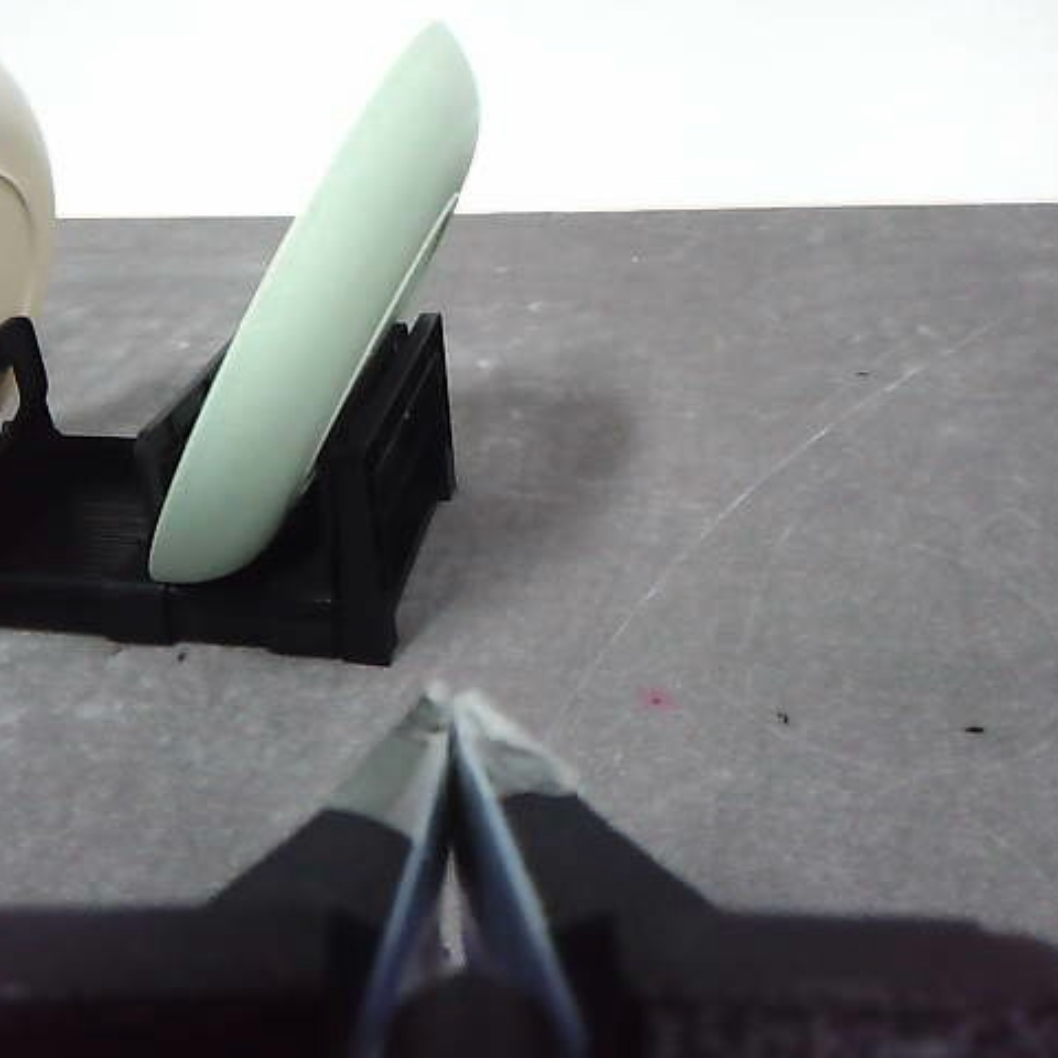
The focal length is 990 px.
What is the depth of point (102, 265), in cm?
71.3
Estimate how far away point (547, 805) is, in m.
0.098
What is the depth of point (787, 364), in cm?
50.5
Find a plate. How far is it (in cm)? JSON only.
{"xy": [344, 265], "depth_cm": 24.6}
